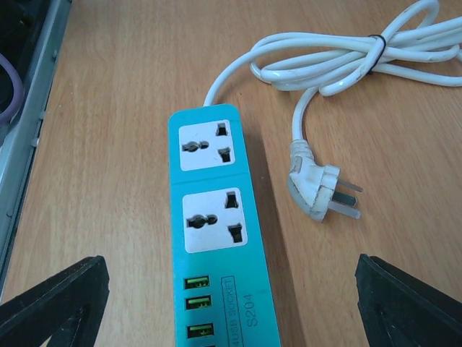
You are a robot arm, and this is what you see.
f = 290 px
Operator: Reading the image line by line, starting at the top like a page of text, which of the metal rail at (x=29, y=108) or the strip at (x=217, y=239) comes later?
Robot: the strip
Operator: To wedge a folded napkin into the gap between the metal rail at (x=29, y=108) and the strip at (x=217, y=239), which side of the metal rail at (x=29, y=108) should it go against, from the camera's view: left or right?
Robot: right
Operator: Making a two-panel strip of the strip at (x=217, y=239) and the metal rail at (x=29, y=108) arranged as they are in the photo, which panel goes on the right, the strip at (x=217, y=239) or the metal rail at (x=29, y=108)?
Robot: the strip
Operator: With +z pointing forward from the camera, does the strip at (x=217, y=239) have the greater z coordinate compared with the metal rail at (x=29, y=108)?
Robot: no
